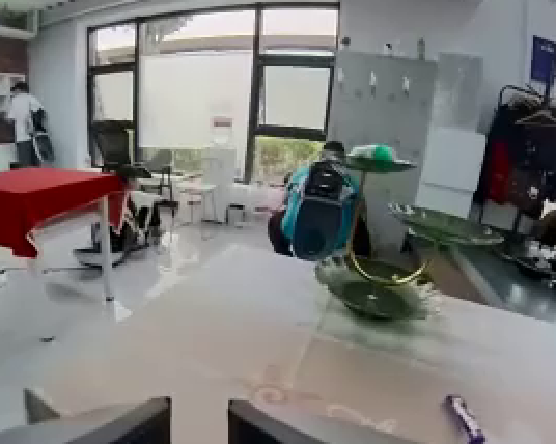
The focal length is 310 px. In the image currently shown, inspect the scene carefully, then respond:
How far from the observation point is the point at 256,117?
12.457 feet

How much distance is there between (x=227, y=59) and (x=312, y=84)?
3.576 feet

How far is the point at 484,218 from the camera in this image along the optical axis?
3043mm

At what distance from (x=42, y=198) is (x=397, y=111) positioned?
2853mm

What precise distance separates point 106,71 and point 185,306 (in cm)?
479.7

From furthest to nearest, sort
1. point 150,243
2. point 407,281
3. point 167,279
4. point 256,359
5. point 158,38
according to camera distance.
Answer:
point 158,38 → point 150,243 → point 167,279 → point 407,281 → point 256,359

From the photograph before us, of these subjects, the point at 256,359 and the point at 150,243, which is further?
the point at 150,243

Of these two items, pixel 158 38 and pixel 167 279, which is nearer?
pixel 167 279

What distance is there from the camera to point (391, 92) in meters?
2.81

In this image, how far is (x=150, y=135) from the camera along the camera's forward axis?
4.14 meters

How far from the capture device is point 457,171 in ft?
9.04

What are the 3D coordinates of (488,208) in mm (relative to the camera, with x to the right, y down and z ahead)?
(2106, -162, 3013)

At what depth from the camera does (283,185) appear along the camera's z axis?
3.69 metres

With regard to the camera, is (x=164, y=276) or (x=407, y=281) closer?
(x=407, y=281)

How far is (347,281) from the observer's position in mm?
620

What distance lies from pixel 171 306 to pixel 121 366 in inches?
6.32

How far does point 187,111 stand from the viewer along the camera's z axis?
3.96 metres

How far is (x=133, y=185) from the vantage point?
2.46 metres

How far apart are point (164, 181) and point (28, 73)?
337.7cm

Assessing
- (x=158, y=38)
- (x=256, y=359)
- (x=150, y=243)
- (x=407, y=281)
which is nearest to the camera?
(x=256, y=359)

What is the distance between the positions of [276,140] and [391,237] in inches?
68.92

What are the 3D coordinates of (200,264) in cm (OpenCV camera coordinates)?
(-61.6, 33.9, 244.0)

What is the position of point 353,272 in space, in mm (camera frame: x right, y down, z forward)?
(156, 101, 647)
